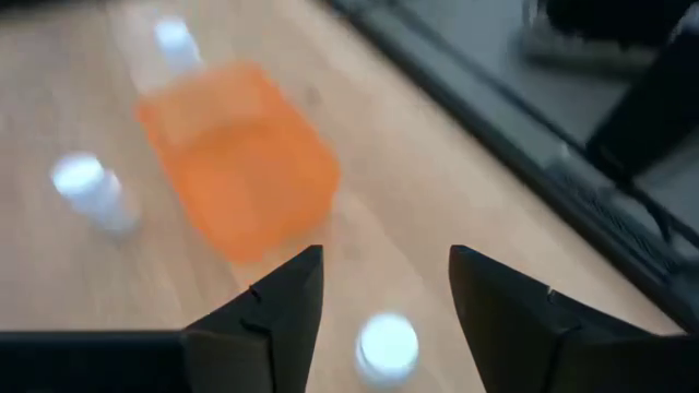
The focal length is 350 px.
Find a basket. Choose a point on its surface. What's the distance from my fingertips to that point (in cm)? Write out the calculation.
Where the fingertips would meet: at (386, 257), depth ≈ 10.9 cm
Basket: at (239, 161), depth ≈ 38.1 cm
Ahead = object depth - fingertip depth = 38.1 - 10.9 = 27.2 cm
Right of the fingertips ≈ -13.2 cm
Down from the fingertips ≈ -5.8 cm
Total distance = √(ahead² + right² + down²) = √(27.2² + (-13.2)² + (-5.8)²) = 30.8 cm
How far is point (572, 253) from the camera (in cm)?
34.2
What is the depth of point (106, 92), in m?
0.43
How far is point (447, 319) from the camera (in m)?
0.30
